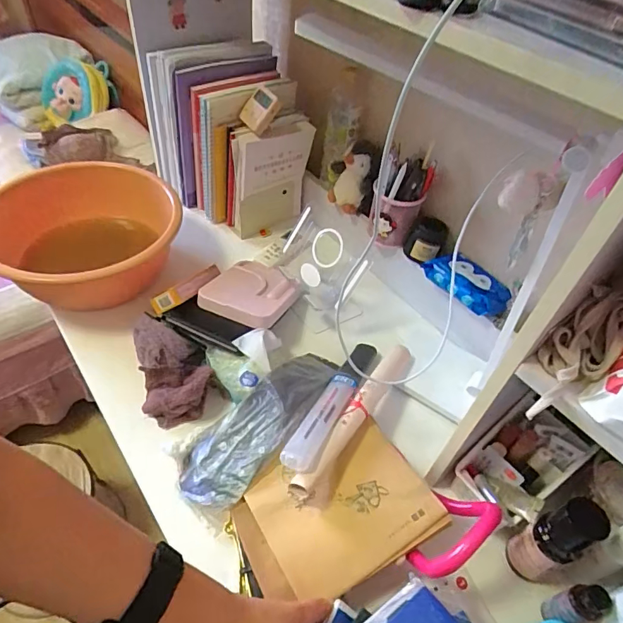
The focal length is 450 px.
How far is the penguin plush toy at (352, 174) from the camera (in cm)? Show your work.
Endpoints: (361, 142), (344, 213)
Real size ~ 13.7 cm
Size in the image = sqrt((361 - 344)**2 + (213 - 142)**2) = 73 px
Depth = focal length * real size / size in the image = 450 * 13.7 / 73 = 84.5 cm
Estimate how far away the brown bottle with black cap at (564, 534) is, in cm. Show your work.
Endpoints: (511, 568), (603, 509)
Real size ~ 12.1 cm
Size in the image = sqrt((603 - 511)**2 + (568 - 509)**2) = 109 px
Depth = focal length * real size / size in the image = 450 * 12.1 / 109 = 50.0 cm
